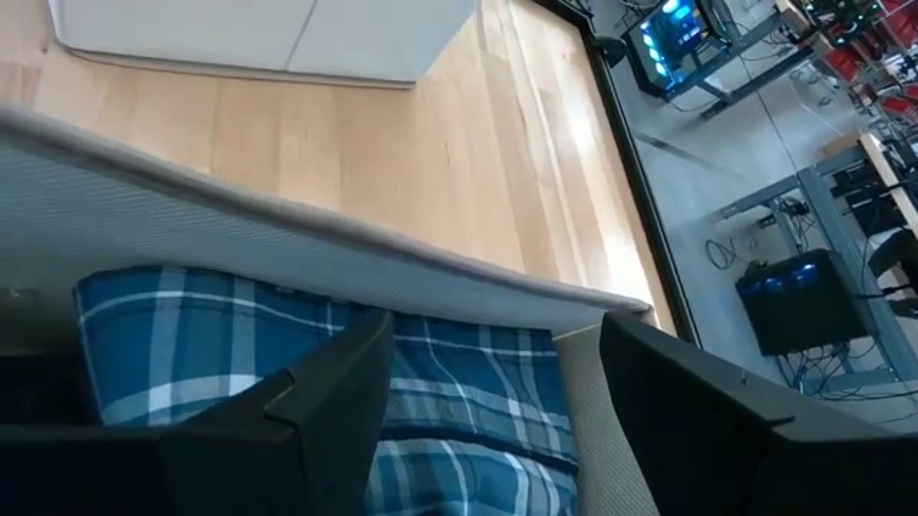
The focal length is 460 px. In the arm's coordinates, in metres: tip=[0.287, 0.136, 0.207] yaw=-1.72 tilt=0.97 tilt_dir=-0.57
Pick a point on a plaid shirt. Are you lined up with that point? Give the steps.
Plaid shirt: pixel (192, 330)
Going straight down, the gripper lands at: (416, 380)
Offset right in the picture ≈ -0.065 m
Offset up in the picture ≈ 0.005 m
Picture right, in the arm's axes = (cos(yaw), sin(yaw)) = (cos(-1.72), sin(-1.72)) = (-0.149, -0.989)
Picture up, in the arm's axes = (-sin(yaw), cos(yaw)) = (0.989, -0.149)
Move = offset right × picture right + offset up × picture up = -0.065 × (-0.149, -0.989) + 0.005 × (0.989, -0.149) = (0.015, 0.064) m
Target = tip + move = (0.287, 0.136) + (0.015, 0.064) = (0.302, 0.200) m
Distance to move = √(0.015² + 0.064²) = 0.066 m
Lined up (within 0.02 m)? 0.066 ≥ 0.02, so no
